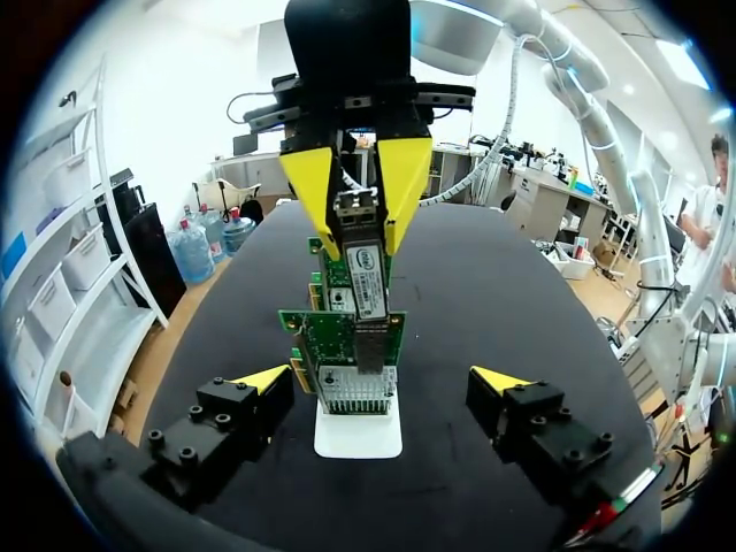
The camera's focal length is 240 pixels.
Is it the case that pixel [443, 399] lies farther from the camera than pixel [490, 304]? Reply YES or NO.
NO.
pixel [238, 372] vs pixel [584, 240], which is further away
Pixel [584, 240] is the farther one.
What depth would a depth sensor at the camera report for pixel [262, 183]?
About 110.8 in from the camera.
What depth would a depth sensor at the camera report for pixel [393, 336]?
It's about 5.2 in away.
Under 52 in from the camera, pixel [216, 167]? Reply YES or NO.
NO.
